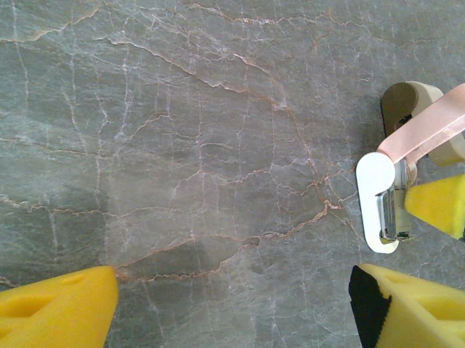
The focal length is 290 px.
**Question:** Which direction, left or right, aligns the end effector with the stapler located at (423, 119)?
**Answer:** right

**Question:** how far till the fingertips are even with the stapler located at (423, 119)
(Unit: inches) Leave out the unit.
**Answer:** 3.4

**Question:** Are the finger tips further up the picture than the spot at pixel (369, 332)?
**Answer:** yes

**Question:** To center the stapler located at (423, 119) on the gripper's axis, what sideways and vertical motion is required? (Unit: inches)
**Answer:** right by 4.2 / up by 1.2

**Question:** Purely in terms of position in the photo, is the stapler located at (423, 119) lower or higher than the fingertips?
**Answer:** higher

